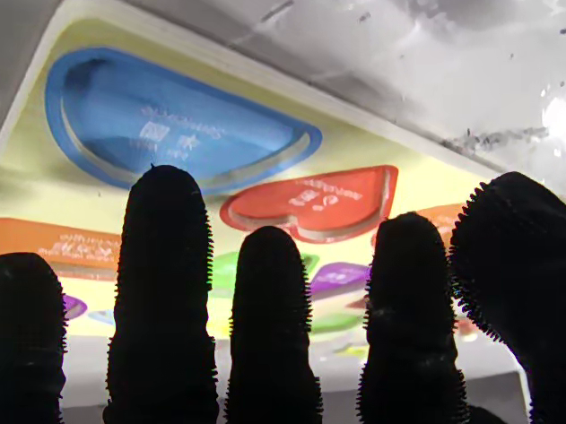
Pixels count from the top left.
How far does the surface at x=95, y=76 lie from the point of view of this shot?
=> The surface at x=95, y=76 sits about 0.089 meters away.
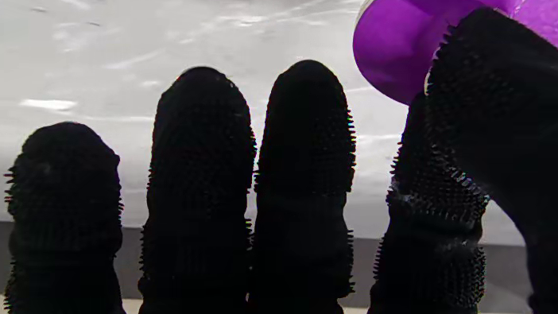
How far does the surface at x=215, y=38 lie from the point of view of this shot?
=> The surface at x=215, y=38 sits about 0.139 meters away.
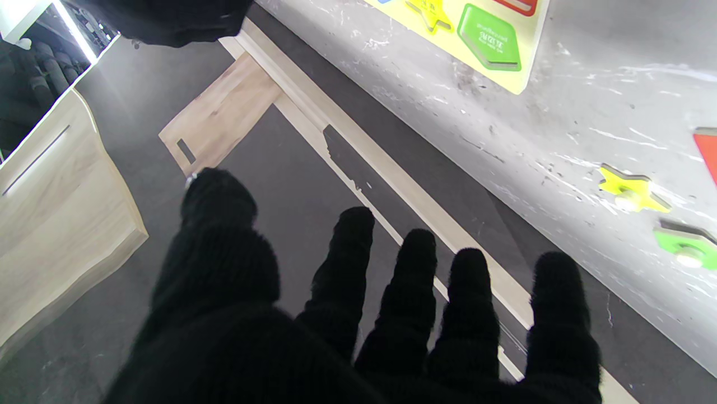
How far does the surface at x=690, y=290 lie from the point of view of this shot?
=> The surface at x=690, y=290 sits about 0.225 meters away.
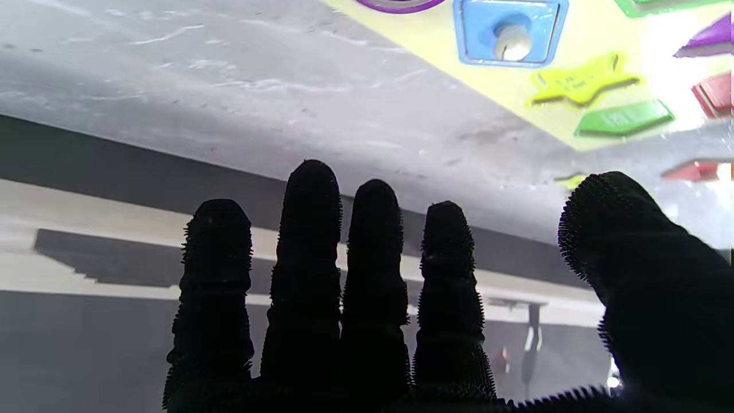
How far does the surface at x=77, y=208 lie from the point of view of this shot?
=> The surface at x=77, y=208 sits about 0.309 meters away.
